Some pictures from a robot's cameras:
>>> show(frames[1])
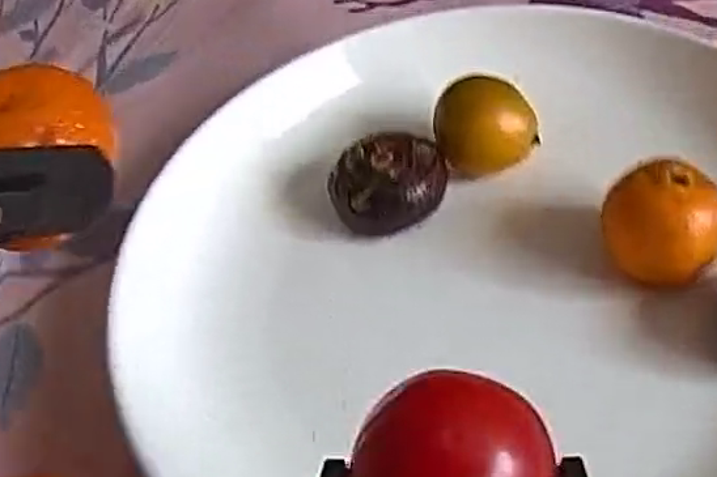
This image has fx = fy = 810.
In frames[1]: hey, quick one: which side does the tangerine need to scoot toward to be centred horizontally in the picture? left
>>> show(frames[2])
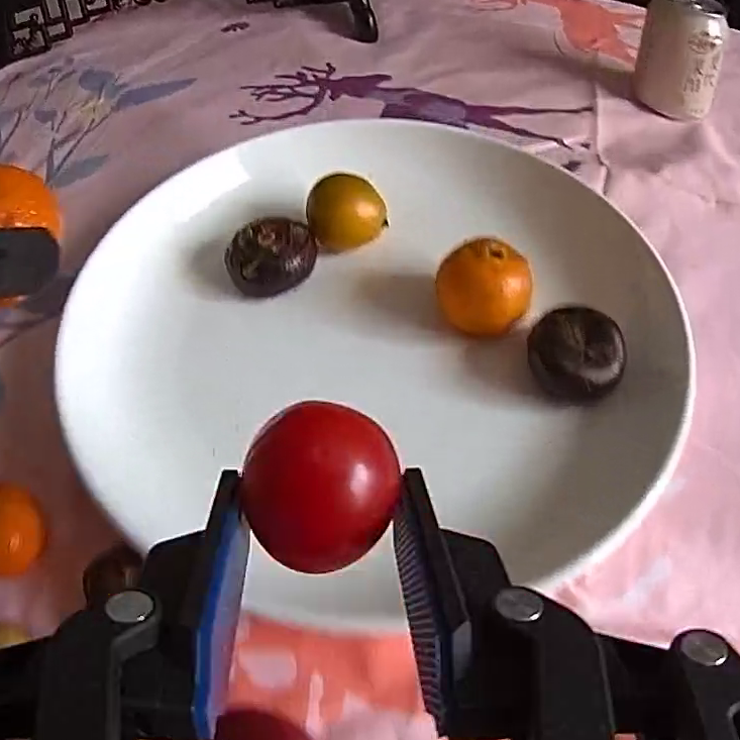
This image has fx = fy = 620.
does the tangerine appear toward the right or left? right
